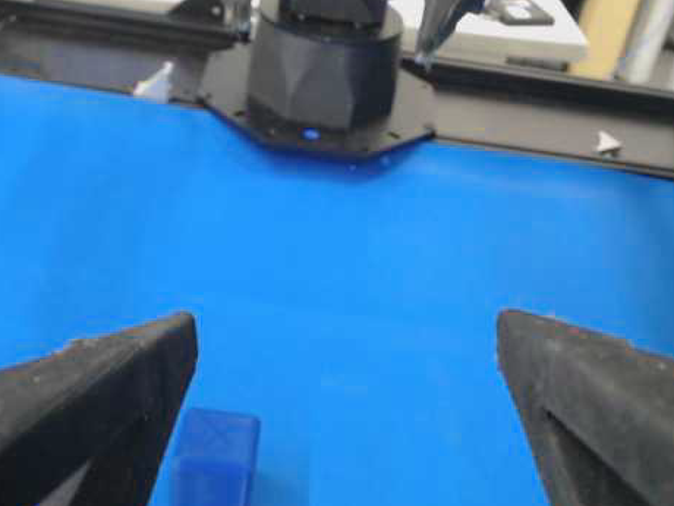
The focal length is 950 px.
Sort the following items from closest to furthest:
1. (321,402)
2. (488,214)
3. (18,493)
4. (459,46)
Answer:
(18,493), (321,402), (488,214), (459,46)

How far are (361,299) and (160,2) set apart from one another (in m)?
0.57

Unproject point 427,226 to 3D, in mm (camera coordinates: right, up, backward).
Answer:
(67, 20, -705)

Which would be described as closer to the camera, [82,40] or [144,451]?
[144,451]

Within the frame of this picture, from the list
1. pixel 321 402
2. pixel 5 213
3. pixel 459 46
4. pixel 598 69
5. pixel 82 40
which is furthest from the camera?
pixel 598 69

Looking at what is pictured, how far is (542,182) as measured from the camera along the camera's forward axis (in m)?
0.77

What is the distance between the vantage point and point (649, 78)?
284.9cm

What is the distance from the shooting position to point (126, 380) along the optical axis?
0.12 meters

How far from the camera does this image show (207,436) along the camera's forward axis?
1.465ft

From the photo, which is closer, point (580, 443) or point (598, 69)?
point (580, 443)

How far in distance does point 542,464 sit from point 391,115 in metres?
0.68

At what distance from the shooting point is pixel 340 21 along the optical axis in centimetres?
76.1

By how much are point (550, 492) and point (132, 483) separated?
0.06 metres

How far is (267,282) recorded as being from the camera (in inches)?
24.75

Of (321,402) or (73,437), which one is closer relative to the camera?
(73,437)

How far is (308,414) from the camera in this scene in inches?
21.21

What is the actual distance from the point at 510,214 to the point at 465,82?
0.760 ft

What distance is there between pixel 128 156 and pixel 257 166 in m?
0.10

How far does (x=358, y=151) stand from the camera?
74.8 cm

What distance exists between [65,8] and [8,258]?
377 millimetres

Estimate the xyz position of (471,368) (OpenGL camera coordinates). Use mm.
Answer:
(84, -72, -590)

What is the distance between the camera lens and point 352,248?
2.204ft

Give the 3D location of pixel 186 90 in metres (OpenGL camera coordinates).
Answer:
(-0.128, 0.139, -0.821)
